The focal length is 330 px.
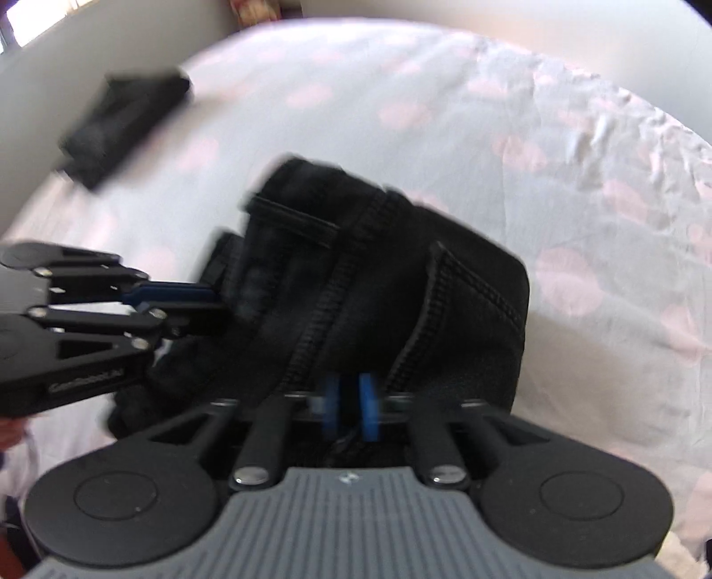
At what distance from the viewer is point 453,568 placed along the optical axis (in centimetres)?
3.5

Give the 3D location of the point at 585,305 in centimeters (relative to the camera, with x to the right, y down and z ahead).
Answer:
(19.6, 0.3, 23.0)

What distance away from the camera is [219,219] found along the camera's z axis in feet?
1.05

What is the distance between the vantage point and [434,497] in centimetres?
5.1

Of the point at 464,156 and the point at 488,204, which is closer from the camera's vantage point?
the point at 488,204

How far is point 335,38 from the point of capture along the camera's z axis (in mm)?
646

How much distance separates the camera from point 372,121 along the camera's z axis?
1.272 ft

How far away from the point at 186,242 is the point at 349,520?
0.33m

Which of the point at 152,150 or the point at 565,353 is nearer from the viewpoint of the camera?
the point at 565,353

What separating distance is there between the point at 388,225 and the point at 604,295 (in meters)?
0.22

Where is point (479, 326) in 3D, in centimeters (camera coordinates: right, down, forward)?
(6.0, 1.2, 14.8)

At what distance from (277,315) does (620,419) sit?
0.25 m

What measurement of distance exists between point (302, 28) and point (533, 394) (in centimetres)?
111.1

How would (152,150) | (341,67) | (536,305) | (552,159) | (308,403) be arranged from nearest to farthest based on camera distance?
1. (308,403)
2. (536,305)
3. (552,159)
4. (152,150)
5. (341,67)

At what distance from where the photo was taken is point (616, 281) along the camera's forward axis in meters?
0.24

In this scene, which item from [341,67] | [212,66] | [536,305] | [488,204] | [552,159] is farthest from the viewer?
[212,66]

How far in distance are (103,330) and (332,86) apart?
0.50 m

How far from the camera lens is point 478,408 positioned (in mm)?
85

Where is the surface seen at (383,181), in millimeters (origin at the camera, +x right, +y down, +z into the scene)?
(33, -122, 324)

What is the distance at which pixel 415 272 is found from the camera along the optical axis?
0.464 feet

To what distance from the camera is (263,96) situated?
471mm

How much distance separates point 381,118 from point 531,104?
0.848 feet
